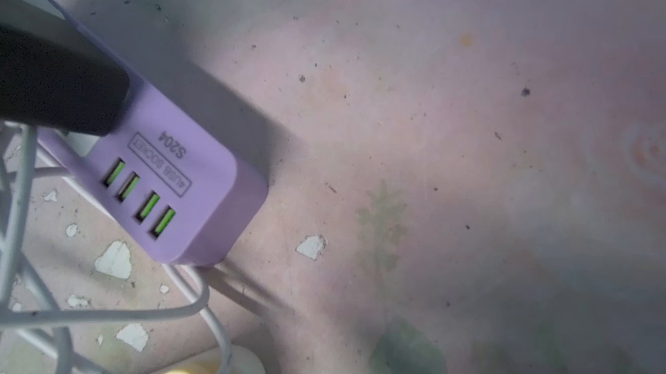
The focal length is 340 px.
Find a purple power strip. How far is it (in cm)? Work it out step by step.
Location: (198, 183)
Edges: (94, 197), (173, 103)
Size in pixels = √((173 − 94)² + (197 − 103)²) = 123 px
Real size ≈ 4.8 cm
Depth = focal length × real size / size in pixels = 340 × 4.8 / 123 = 13.3 cm
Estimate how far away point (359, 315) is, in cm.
13.9
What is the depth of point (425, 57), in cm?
14.8
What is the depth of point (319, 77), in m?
0.16
